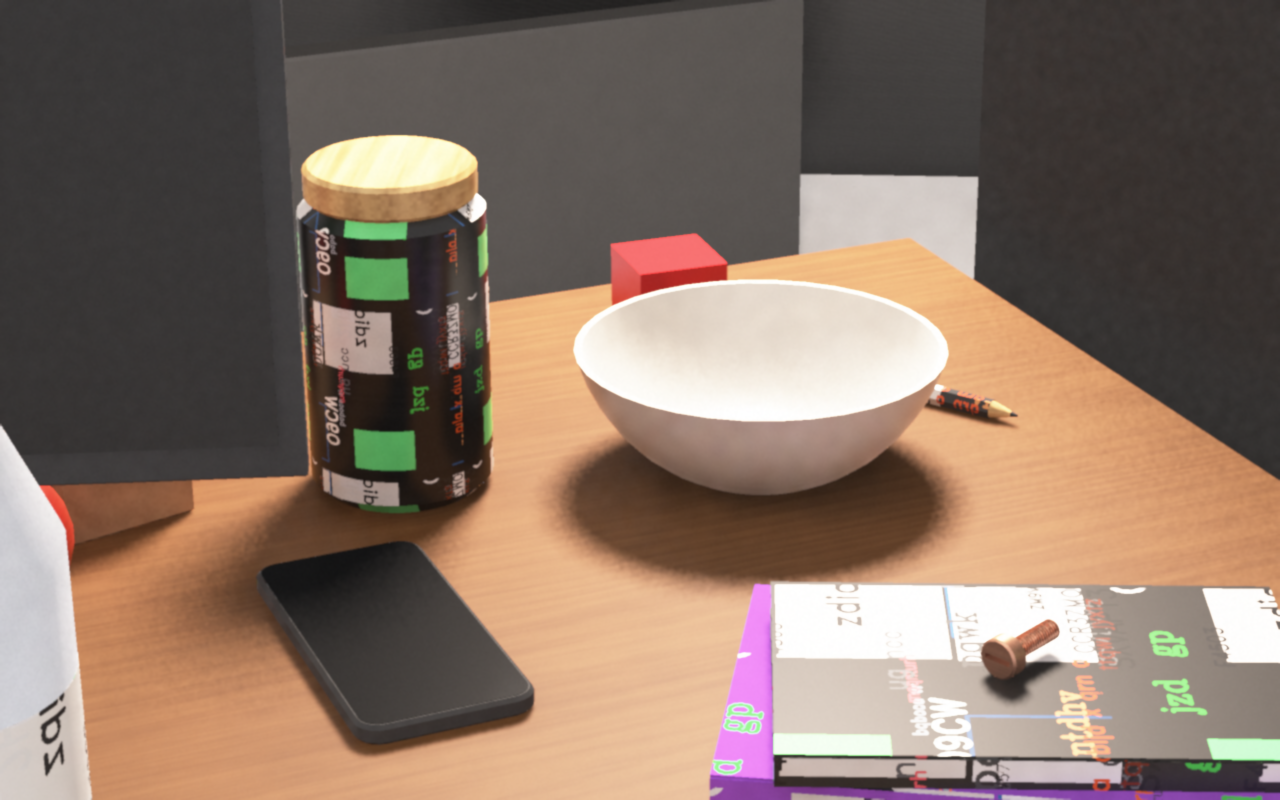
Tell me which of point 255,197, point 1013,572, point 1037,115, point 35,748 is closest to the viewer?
point 35,748

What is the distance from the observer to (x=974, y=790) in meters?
0.910

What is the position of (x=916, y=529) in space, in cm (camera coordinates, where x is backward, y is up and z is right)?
(-113.6, -5.3, 11.4)

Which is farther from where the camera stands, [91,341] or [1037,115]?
[1037,115]

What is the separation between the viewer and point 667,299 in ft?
4.069

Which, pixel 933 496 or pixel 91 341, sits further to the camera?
pixel 933 496

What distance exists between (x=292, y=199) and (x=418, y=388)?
0.266 m

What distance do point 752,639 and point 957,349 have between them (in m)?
0.347

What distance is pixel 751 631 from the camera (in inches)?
39.88

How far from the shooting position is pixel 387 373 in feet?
3.682

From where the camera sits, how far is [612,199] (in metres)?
3.451

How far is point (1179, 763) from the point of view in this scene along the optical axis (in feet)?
2.965

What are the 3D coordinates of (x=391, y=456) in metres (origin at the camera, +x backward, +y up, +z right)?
(-1.137, -0.023, -0.102)

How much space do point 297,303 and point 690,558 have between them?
0.283 meters

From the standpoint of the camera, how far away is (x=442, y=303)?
3.667 ft

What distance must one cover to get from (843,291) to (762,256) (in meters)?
2.333

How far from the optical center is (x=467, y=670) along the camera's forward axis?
1.011m

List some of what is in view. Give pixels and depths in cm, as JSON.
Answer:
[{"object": "bowl", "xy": [760, 376], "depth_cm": 124.5}, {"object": "bolt", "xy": [1015, 650], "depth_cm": 94.7}]
